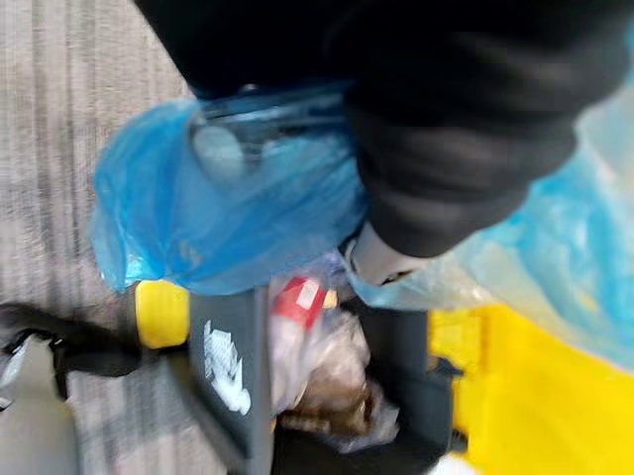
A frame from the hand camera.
how far away is pixel column 247, row 258 from pixel column 30, row 187
(in metres)
Answer: 0.51
Depth reading at pixel column 347, row 355? (in metres)
Answer: 0.43
please estimate depth for pixel column 133, row 355
(in metres)
Answer: 0.51
Any idea how far pixel column 133, row 355 is from pixel column 347, row 355? (in metres)
Answer: 0.36
Which is farther from the spot the photo was taken from, pixel column 271, row 255 or pixel column 30, row 187?
Answer: pixel column 30, row 187
